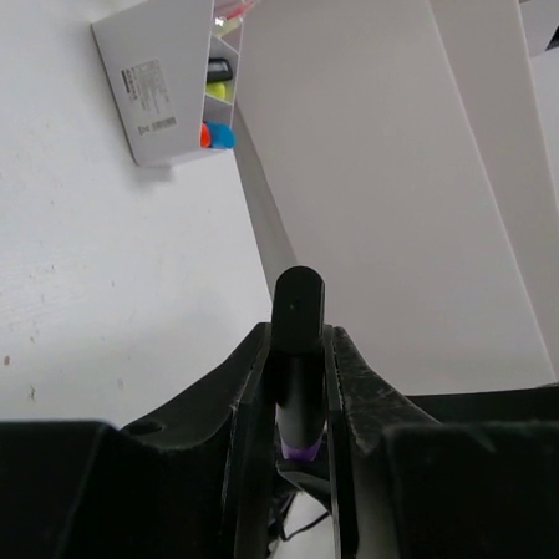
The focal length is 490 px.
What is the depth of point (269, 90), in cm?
88.5
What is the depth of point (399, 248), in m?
0.932
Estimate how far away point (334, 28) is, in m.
0.868
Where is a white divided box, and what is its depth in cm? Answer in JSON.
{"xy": [157, 45], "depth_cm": 45.5}
